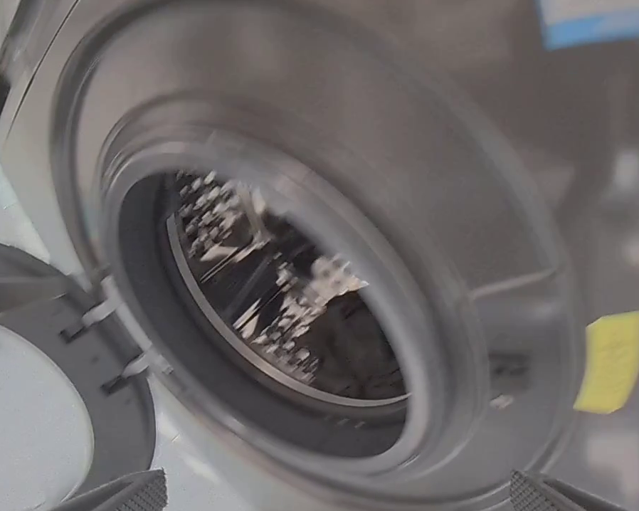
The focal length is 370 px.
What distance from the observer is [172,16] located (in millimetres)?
149

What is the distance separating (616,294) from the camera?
0.11 metres

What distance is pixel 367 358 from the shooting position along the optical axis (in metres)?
0.40

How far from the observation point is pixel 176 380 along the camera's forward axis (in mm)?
437

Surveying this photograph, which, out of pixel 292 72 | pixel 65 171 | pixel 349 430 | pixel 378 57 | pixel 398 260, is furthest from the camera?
pixel 349 430

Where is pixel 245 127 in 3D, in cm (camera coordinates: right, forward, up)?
(-3.5, 17.0, 6.1)

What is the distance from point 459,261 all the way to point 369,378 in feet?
0.89

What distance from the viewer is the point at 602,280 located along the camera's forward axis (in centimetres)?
11.2

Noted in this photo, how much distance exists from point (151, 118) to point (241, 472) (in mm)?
486

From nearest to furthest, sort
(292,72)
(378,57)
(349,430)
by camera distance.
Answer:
(378,57), (292,72), (349,430)

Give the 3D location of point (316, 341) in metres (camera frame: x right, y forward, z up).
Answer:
(-0.004, 0.445, -0.106)

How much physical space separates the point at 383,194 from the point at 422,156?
0.086 feet

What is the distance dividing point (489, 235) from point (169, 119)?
17.3 centimetres

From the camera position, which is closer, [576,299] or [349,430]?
[576,299]

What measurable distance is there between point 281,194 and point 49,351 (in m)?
0.35

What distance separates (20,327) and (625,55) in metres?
0.49

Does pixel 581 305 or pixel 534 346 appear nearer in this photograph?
pixel 581 305

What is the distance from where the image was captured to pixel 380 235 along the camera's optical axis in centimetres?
16.5

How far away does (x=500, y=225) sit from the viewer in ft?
0.42

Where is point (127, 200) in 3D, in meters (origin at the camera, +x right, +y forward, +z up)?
(-0.146, 0.265, 0.044)

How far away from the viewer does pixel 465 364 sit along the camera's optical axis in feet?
0.58

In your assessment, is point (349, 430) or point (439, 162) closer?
point (439, 162)

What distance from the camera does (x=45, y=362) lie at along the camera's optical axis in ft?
1.13
